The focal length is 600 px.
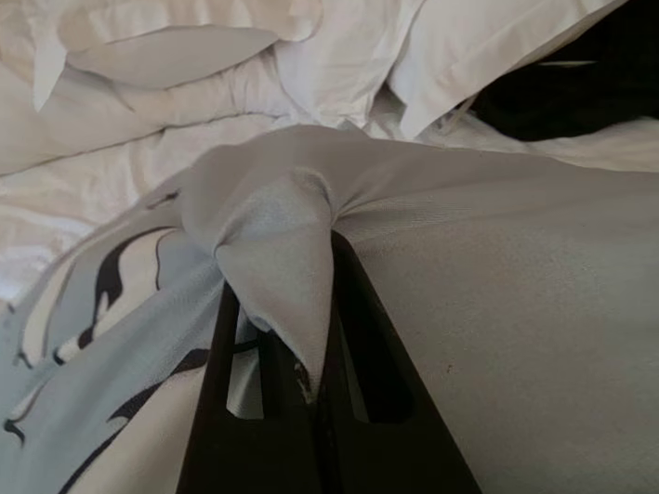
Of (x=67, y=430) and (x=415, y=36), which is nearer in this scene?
(x=67, y=430)

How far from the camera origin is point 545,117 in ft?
2.849

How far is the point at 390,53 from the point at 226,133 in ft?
0.933

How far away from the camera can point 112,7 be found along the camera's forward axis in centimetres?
82.2

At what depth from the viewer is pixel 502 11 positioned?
812mm

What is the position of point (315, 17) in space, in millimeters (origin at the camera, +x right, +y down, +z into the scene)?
(-25, -344, 913)

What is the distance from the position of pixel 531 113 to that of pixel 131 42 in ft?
1.867

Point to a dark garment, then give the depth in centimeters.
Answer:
(620,69), 86.0 centimeters

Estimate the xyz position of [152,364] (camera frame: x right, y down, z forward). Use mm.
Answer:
(-42, 28, 137)

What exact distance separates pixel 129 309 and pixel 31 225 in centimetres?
78.4

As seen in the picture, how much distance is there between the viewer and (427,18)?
2.767 ft

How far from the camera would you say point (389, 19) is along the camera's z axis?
862 millimetres

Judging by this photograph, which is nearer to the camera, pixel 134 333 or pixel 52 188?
pixel 134 333

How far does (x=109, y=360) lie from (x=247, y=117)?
904 millimetres

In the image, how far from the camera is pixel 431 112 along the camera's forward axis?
0.794 metres

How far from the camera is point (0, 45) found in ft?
3.140

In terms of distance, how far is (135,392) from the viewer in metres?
0.136
